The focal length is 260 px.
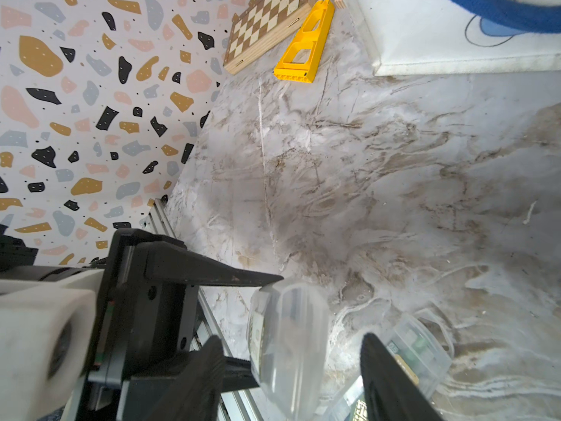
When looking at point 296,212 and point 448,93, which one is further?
point 296,212

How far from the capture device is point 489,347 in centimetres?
17.9

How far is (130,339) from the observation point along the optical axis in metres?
0.137

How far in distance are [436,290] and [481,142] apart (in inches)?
4.97

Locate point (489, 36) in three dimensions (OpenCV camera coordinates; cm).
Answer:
(17.5, -13.6, 20.0)

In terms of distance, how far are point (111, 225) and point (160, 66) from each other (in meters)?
0.397

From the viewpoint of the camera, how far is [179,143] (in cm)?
69.4

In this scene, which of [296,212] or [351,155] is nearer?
[351,155]

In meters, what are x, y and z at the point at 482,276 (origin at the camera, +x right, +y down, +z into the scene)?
(0.156, 0.047, 0.191)

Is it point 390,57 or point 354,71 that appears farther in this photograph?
point 354,71

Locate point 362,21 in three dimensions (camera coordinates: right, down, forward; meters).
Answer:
(0.085, -0.182, 0.254)

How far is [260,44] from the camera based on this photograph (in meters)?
0.493

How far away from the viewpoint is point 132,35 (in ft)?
1.823

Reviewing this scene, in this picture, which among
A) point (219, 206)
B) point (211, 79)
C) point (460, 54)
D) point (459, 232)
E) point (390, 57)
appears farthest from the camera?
point (211, 79)

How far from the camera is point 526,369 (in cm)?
16.4

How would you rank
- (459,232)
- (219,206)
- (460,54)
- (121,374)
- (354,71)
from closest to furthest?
(121,374) < (459,232) < (460,54) < (354,71) < (219,206)

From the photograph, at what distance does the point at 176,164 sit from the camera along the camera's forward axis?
0.714 m

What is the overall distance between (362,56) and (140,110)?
529mm

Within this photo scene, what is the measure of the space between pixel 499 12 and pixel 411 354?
9.31 inches

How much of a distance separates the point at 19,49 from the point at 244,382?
679mm

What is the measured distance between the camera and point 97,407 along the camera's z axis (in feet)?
0.450

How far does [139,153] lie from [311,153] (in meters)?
0.504

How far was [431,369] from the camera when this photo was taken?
0.199 m
